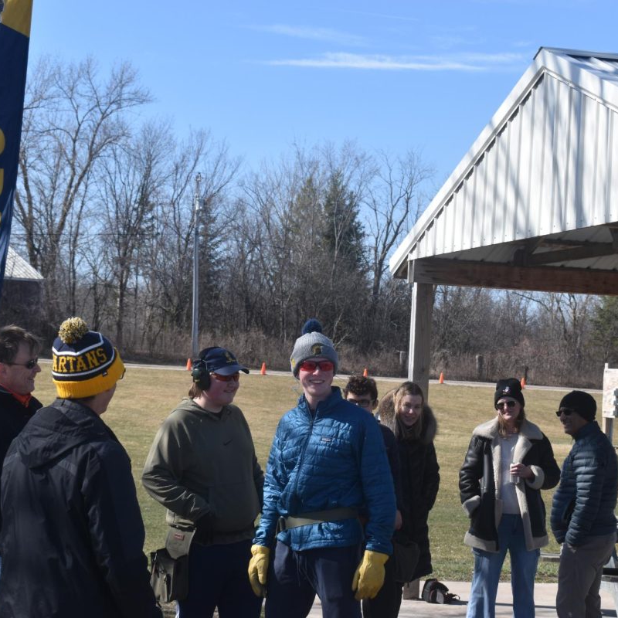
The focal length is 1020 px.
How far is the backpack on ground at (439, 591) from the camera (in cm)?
820.3
